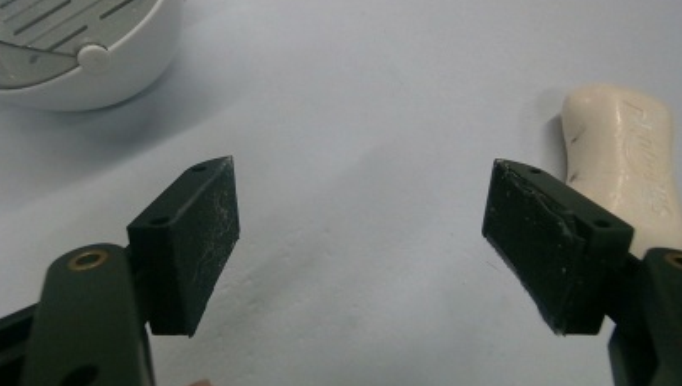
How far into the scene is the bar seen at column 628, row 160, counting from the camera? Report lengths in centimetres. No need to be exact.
about 16 centimetres
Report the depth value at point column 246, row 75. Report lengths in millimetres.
about 184 millimetres
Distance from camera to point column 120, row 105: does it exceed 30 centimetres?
no
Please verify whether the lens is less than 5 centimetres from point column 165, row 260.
no
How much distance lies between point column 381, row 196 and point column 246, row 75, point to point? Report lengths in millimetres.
about 92 millimetres
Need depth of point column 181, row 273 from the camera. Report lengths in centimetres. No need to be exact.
about 7 centimetres
